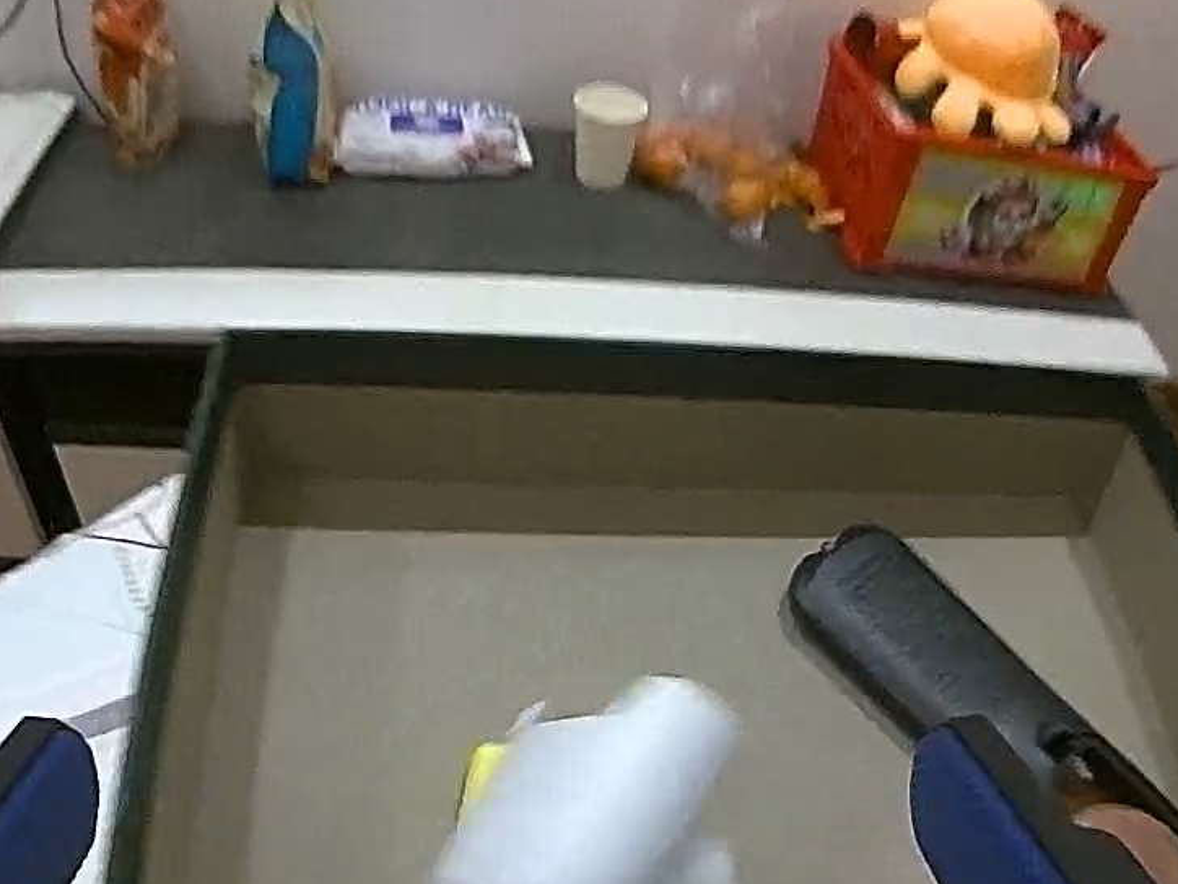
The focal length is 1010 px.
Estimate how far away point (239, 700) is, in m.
0.240
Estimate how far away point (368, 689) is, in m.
0.246
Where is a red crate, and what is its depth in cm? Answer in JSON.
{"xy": [957, 207], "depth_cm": 89.4}
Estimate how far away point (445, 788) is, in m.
0.229
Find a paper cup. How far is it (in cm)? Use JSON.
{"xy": [604, 113], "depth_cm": 95.7}
